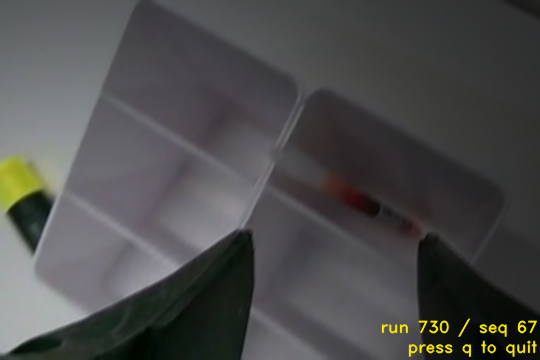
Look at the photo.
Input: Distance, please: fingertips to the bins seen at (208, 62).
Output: 177 mm
